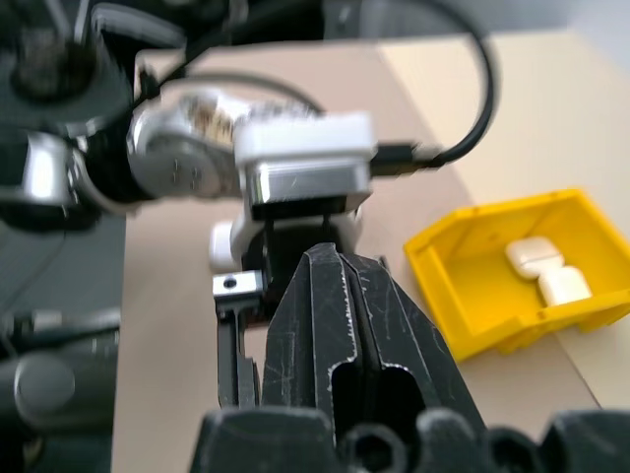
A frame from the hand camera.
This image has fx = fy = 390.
[request] How far off is point x=472, y=349 from whoever took this picture?
[1] 46.0 cm [2] 71.2 cm [3] 19.2 cm [4] 29.7 cm
[reply] 4
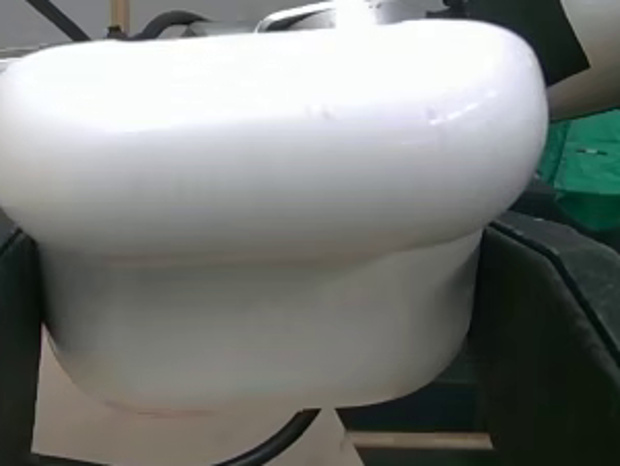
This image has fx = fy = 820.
[request] How far off is point x=122, y=357 from whoever took this picture?
[1] 3.5 cm [2] 9.1 cm [3] 5.7 cm [4] 14.6 cm
[reply] 2
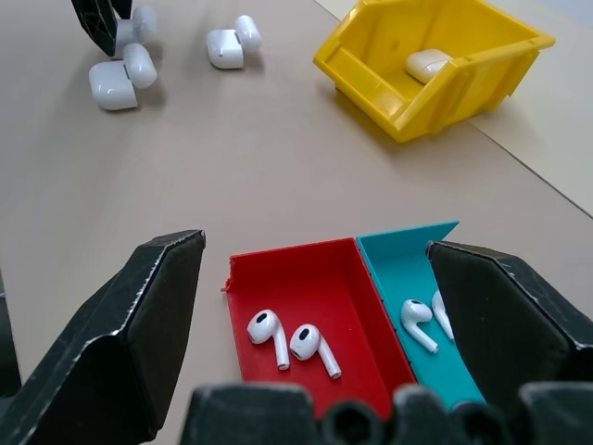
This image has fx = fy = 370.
[request] How far off is point x=422, y=98 from whoever took this picture?
[1] 27.6 cm [2] 17.5 cm [3] 11.1 cm [4] 7.1 cm
[reply] 1
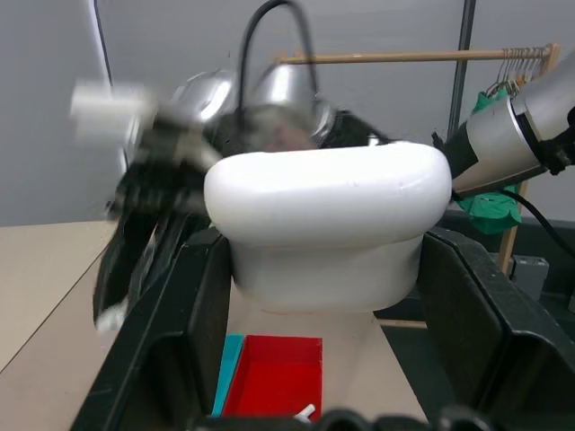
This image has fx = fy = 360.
[request] How far off is point x=544, y=113 from whoever took this picture?
[1] 25.4 cm [2] 12.4 cm
[reply] 1
